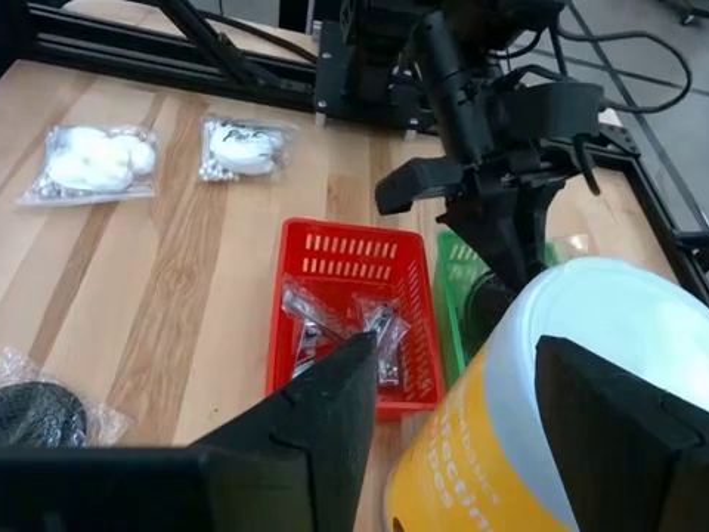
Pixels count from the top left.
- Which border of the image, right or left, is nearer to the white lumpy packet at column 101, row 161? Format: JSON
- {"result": "left"}
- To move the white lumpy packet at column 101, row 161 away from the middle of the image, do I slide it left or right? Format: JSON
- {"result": "left"}
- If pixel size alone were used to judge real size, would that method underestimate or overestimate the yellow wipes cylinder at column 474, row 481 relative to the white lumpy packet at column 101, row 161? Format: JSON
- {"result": "overestimate"}
